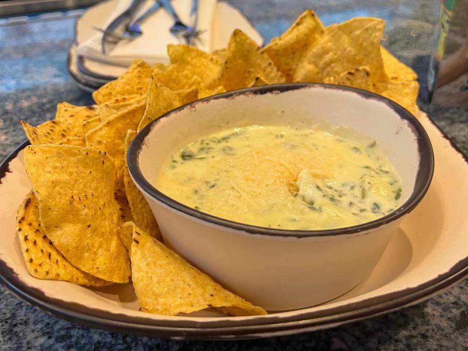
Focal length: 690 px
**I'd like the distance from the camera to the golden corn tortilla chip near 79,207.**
The golden corn tortilla chip near 79,207 sits about 32.2 cm away.

